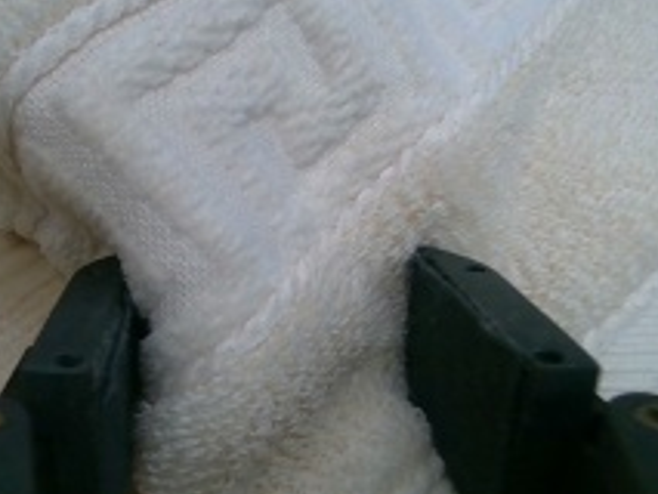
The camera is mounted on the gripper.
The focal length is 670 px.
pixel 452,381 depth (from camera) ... 8.6 centimetres
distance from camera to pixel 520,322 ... 8.0 centimetres
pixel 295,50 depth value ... 9.4 centimetres
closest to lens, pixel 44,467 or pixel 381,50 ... pixel 44,467
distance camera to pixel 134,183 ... 8.1 centimetres
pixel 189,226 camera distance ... 8.3 centimetres
